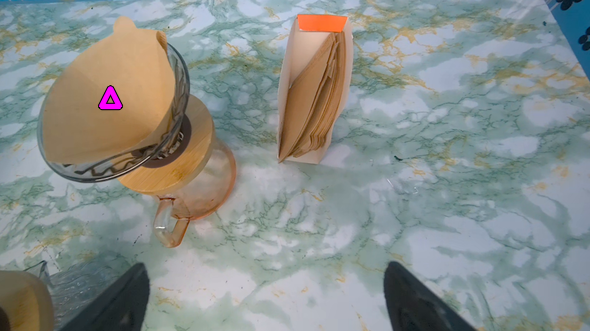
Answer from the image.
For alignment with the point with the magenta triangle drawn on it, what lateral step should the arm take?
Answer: left 12.6 centimeters
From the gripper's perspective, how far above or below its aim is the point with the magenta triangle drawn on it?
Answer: up 2.8 centimeters
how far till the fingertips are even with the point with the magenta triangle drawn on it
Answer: 13.0 centimeters
